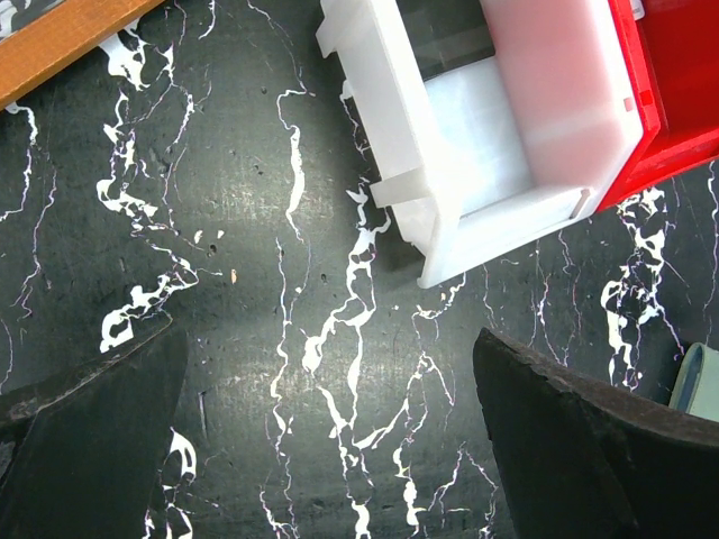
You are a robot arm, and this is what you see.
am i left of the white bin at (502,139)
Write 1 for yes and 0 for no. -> 1
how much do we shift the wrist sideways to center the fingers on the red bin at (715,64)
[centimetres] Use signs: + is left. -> -24.1
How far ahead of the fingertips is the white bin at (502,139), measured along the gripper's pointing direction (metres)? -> 0.181
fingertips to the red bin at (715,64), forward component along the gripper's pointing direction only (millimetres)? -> 211
